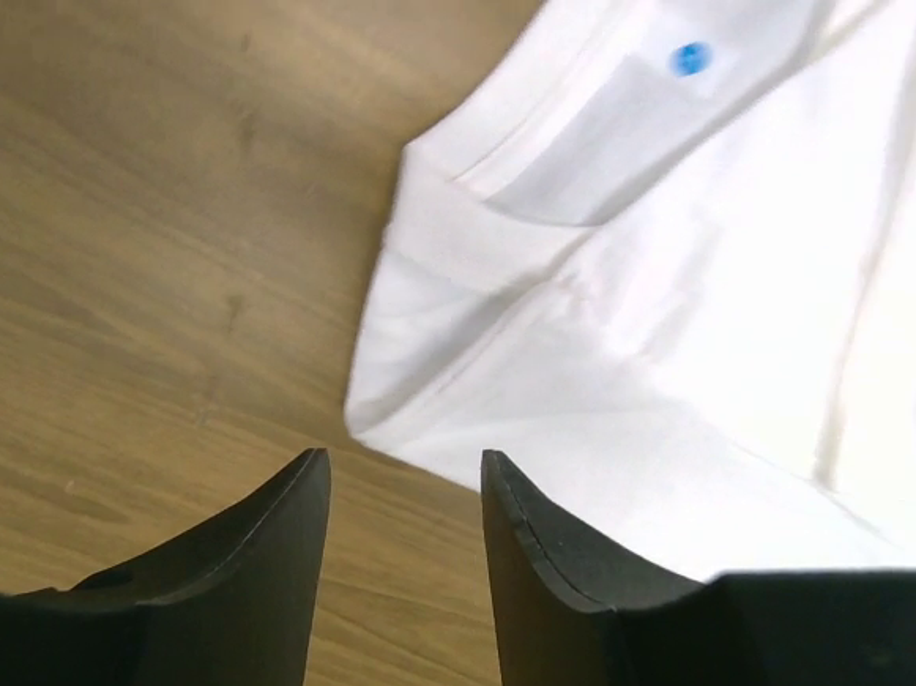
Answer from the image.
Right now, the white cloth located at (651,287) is 11.7 cm from the gripper tips.
